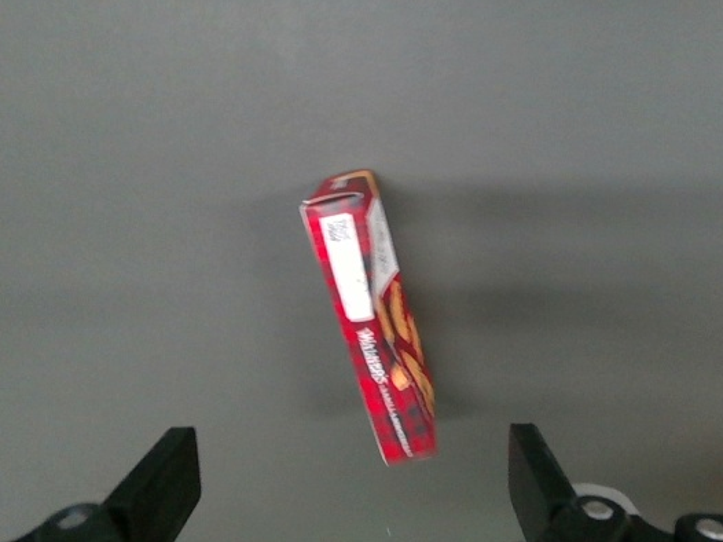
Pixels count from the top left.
What's the z-distance of point <608, 281> from the camera? 45.2 cm
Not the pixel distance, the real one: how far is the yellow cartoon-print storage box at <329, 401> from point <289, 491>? no yellow cartoon-print storage box in view
Checking: how far is point <52, 57> from point <477, 385>? 45.8 cm
Quick one: point <469, 370> nearer the lens than the long dark-red cardboard cookie box? Return a boolean. false
